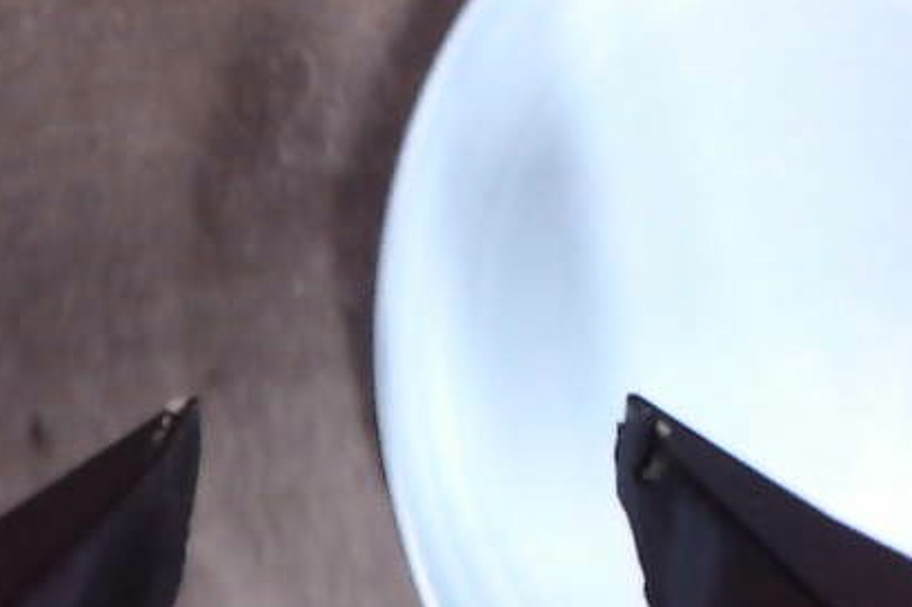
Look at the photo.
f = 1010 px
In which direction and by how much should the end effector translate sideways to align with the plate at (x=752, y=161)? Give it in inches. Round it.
Right: 3 inches.
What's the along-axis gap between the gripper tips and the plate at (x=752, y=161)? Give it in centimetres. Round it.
9 centimetres.
